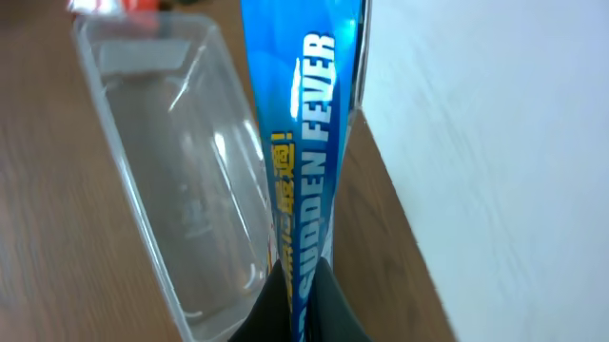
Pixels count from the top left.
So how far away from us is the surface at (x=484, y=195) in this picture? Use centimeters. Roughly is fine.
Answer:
~45 cm
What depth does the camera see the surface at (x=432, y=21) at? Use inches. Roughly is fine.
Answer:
~17 in
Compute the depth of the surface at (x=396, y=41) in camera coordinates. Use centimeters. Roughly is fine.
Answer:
~49 cm
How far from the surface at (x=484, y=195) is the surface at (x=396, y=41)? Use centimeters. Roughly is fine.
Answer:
~27 cm
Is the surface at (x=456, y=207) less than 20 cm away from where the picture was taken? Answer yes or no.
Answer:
no
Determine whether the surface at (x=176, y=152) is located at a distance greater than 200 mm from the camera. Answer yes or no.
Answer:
yes
